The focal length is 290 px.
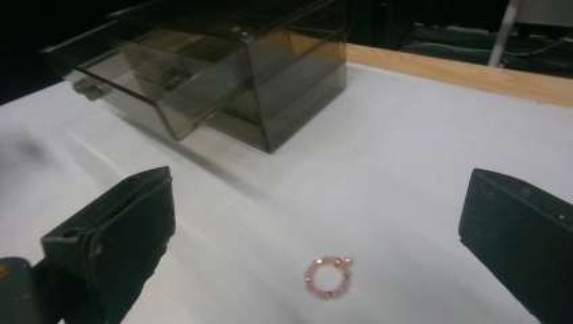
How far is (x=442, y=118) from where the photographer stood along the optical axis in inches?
10.80

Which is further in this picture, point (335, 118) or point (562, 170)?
point (335, 118)

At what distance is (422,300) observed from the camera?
16.0 centimetres

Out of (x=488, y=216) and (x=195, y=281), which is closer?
(x=488, y=216)

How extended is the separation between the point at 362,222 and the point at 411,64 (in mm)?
292

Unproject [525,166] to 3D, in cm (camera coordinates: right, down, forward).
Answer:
(17.9, 0.4, 21.8)

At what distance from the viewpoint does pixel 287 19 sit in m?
0.227

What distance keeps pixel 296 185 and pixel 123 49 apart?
10.10 inches

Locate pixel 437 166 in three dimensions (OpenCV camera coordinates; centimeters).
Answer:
(11.9, 0.4, 23.1)

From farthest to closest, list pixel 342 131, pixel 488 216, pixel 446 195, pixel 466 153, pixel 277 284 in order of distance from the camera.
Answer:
pixel 342 131
pixel 466 153
pixel 446 195
pixel 277 284
pixel 488 216

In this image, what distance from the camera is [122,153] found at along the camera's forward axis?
0.309 m

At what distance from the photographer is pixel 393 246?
0.613ft

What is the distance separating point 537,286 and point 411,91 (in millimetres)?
280

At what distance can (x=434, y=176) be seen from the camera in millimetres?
224

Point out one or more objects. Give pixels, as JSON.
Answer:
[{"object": "small pink bead ring", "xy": [327, 277]}]

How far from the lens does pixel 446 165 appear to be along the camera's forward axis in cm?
23.1

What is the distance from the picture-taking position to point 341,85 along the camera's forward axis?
32.5 centimetres

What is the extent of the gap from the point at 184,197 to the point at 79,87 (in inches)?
5.00
